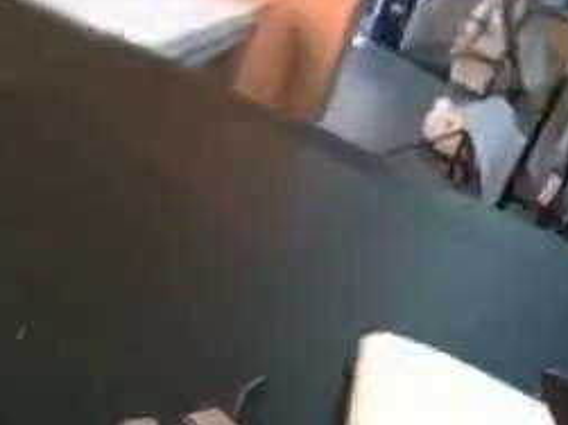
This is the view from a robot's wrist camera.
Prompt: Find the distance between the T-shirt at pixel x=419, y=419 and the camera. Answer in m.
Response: 0.279 m

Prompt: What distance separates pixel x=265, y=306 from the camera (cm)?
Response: 33.8 cm

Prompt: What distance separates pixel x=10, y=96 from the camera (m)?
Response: 0.440 m

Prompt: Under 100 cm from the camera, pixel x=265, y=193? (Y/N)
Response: Y

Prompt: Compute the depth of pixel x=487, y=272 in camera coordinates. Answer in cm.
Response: 46.6 cm

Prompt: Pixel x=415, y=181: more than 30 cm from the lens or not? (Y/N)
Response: Y

